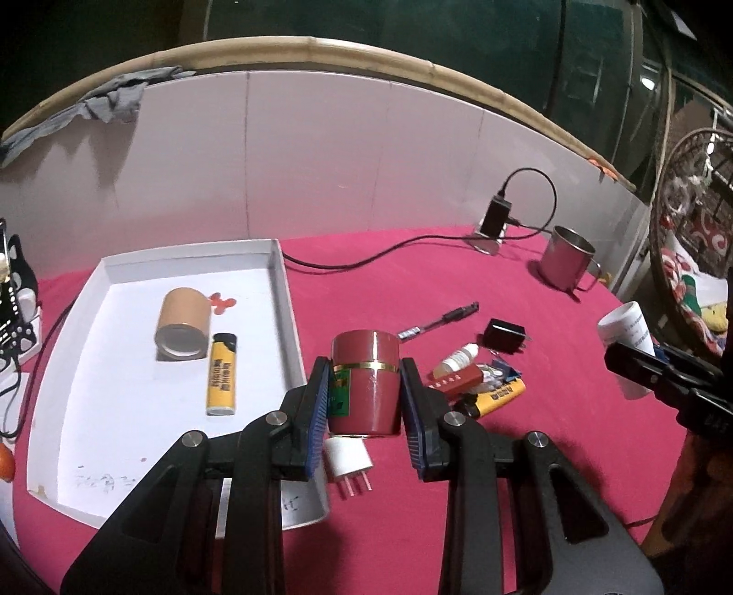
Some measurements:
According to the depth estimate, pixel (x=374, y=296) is 33.3 centimetres from the camera.
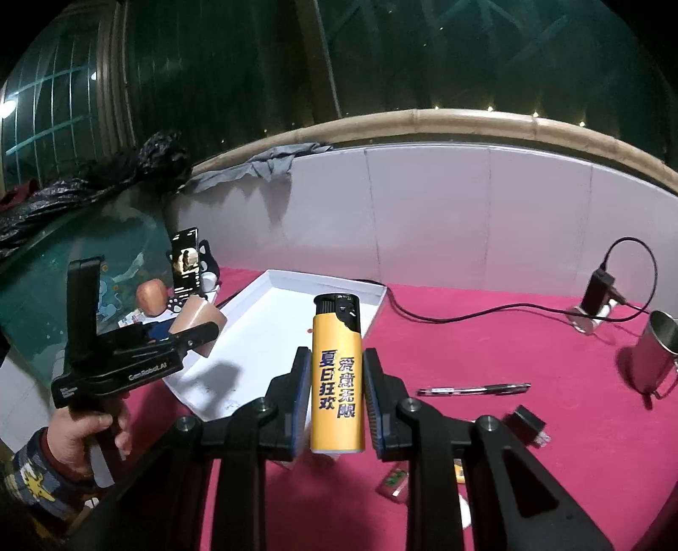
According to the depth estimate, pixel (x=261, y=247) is 56.8 centimetres from the camera.
